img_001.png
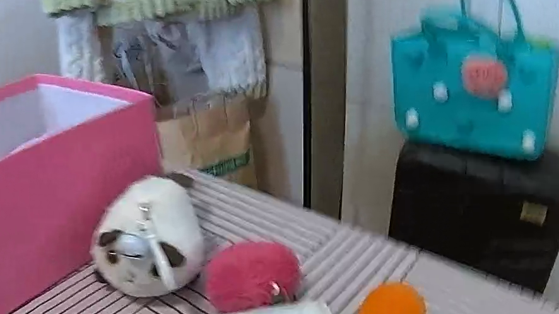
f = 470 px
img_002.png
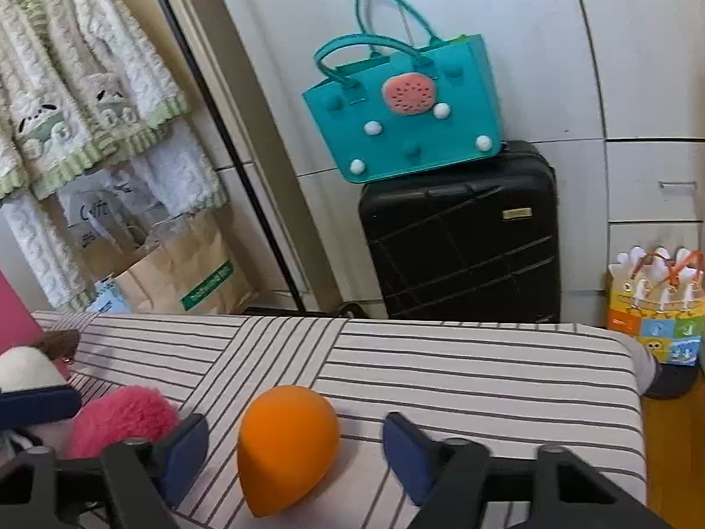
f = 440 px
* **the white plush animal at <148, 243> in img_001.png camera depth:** 10.5 in
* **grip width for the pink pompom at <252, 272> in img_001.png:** 2.3 in
